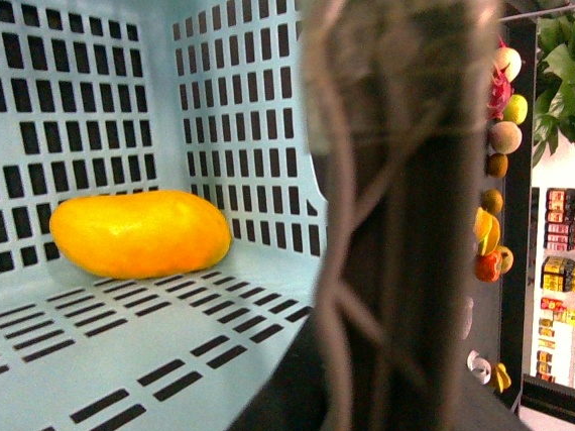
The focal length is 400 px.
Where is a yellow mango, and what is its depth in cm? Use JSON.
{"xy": [136, 231], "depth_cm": 27.6}
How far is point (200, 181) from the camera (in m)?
0.334
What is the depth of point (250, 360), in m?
0.205
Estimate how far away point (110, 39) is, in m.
0.292
